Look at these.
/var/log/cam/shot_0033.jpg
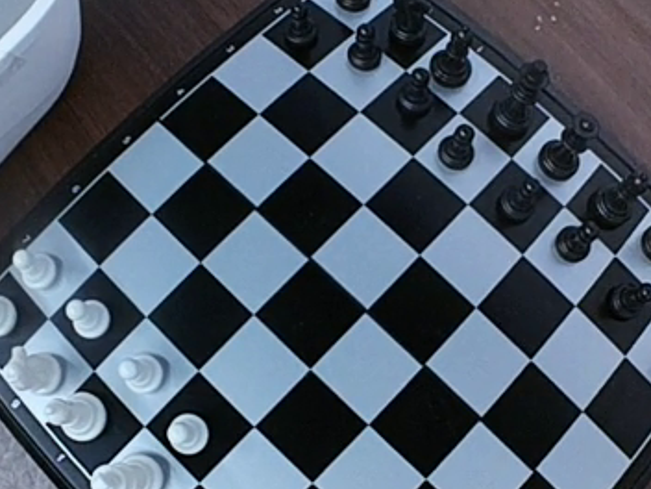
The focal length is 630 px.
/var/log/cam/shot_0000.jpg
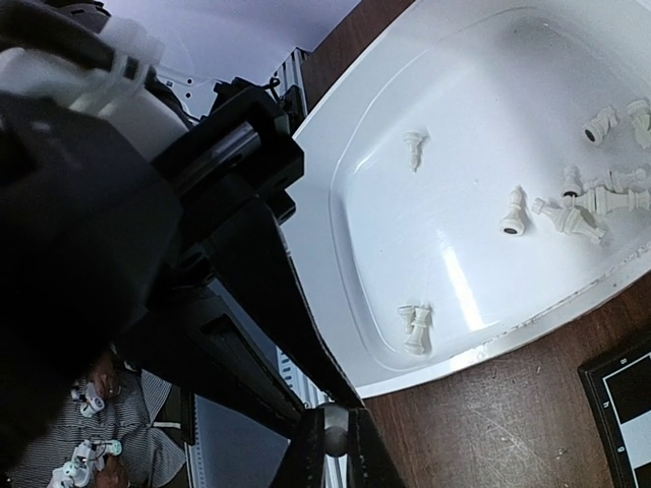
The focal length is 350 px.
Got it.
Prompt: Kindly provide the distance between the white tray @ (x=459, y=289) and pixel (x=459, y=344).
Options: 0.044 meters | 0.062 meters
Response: 0.044 meters

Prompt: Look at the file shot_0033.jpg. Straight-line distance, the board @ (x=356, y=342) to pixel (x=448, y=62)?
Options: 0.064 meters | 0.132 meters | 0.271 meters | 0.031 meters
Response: 0.132 meters

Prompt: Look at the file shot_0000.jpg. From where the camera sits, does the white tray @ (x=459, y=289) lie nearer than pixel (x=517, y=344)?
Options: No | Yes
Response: No

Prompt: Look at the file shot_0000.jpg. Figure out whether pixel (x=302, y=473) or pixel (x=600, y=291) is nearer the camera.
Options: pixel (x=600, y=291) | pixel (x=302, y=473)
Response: pixel (x=302, y=473)

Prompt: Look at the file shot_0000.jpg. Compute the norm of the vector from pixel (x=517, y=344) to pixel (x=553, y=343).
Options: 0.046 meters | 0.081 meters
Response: 0.081 meters

